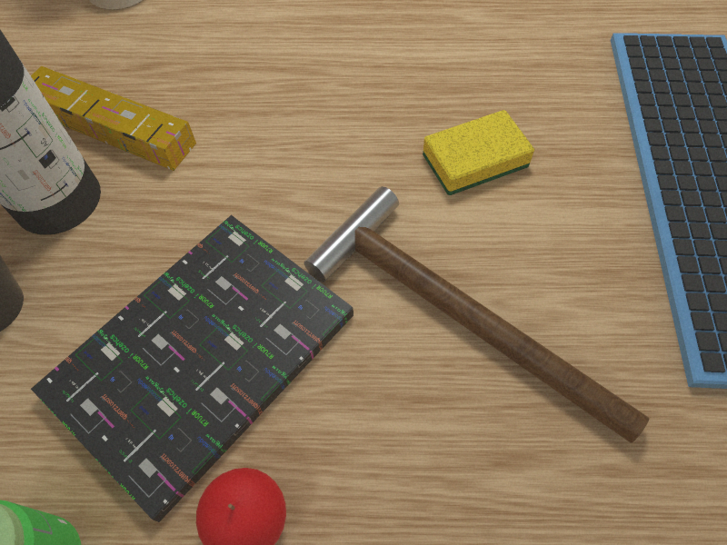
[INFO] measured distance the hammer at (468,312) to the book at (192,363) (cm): 24.0
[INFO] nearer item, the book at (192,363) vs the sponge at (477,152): book
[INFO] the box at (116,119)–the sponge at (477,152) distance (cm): 37.5
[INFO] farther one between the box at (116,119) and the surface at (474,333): box at (116,119)
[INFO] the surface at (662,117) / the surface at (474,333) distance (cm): 33.0
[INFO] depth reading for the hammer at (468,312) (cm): 51.4
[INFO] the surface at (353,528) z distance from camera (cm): 45.2
